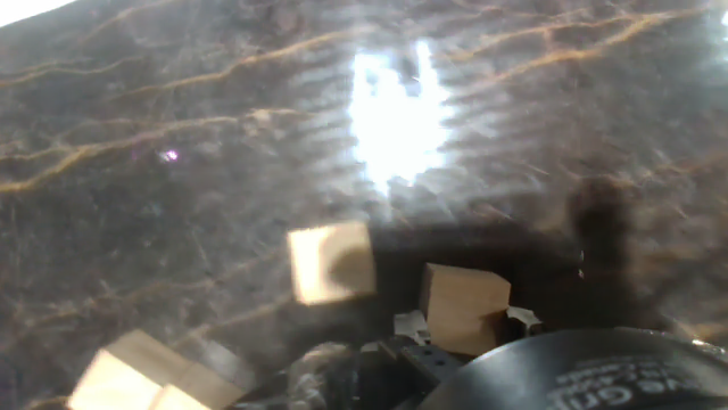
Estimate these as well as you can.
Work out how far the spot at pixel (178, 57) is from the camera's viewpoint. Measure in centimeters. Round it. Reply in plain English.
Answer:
From the lens, the spot at pixel (178, 57) is about 23 centimetres away.
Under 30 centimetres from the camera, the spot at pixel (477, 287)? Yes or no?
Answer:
yes
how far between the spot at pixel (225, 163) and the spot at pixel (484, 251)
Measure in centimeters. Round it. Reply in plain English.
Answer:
The real-world distance between the spot at pixel (225, 163) and the spot at pixel (484, 251) is approximately 12 centimetres.
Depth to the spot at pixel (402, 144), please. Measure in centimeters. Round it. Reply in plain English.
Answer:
The spot at pixel (402, 144) sits 23 centimetres from the camera.
